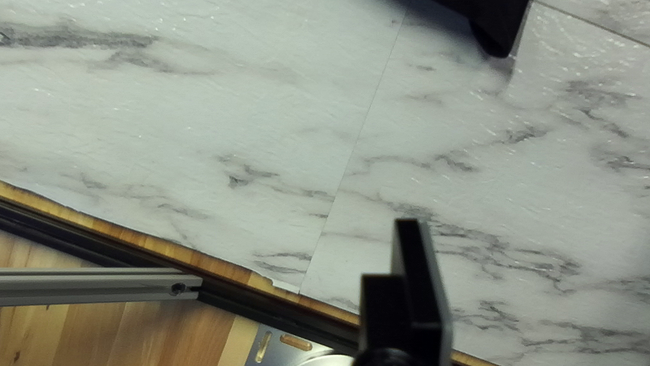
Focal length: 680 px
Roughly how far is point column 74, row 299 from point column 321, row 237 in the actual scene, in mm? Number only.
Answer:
193
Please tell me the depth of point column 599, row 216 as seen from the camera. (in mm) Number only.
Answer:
539
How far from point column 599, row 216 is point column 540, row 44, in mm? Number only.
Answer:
143
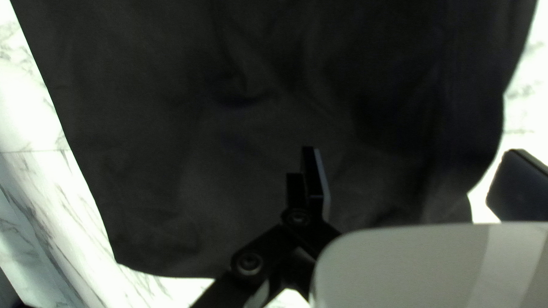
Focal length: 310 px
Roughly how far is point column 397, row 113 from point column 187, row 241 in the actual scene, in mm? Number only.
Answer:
210
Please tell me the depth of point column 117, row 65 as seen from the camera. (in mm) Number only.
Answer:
249
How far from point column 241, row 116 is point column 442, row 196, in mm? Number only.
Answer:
139
